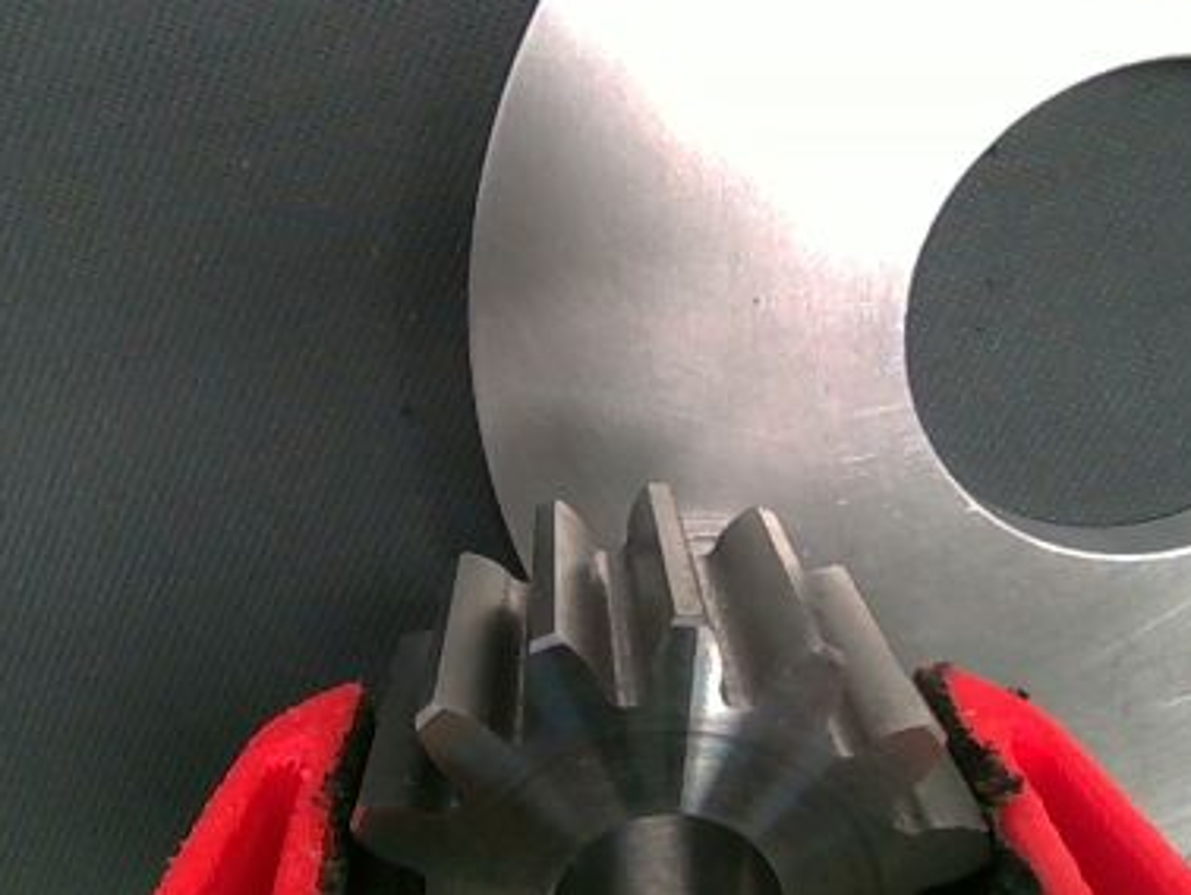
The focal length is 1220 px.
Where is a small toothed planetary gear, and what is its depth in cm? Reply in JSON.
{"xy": [666, 874], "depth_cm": 8.0}
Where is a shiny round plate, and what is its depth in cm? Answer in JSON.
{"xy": [779, 212], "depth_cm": 11.2}
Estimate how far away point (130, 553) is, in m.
0.128
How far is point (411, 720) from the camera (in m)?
0.084
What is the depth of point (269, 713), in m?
0.133
